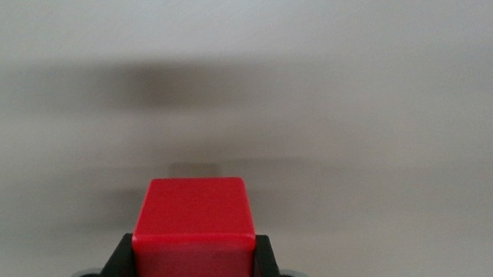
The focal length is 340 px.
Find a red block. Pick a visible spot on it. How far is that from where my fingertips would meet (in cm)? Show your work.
Where the fingertips would meet: pixel (195, 252), depth: about 16.4 cm
Red block: pixel (193, 238), depth: about 13.5 cm
Forward = object depth - fingertip depth = 13.5 - 16.4 = -2.9 cm
Right of the fingertips: about 0.1 cm
Down from the fingertips: about -1.7 cm
Straight-line distance = sqrt(forward^2 + right^2 + down^2) = sqrt((-2.9)^2 + 0.1^2 + (-1.7)^2) = 3.4 cm
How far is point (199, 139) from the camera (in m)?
0.210
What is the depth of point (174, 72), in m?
0.197
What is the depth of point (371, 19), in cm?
19.8
